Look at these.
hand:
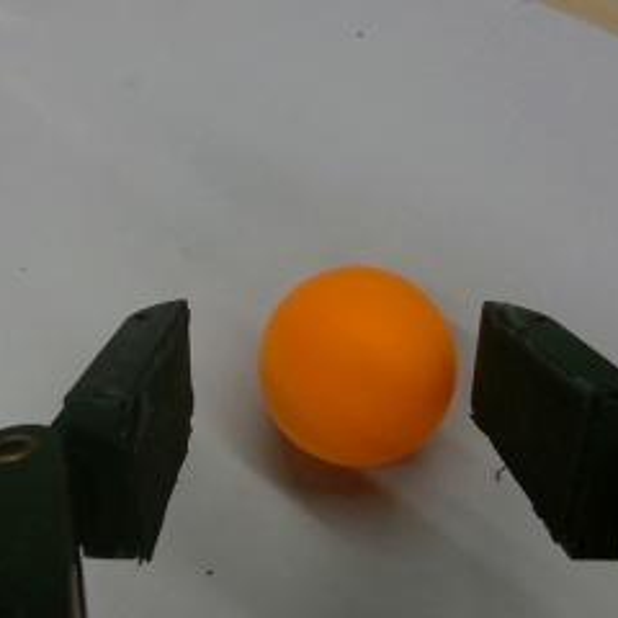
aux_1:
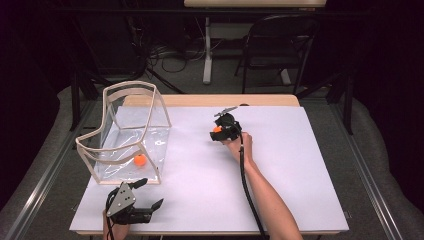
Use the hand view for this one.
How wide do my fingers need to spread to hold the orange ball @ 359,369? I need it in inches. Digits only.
1.4
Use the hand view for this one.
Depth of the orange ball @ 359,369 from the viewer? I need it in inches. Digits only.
3.9
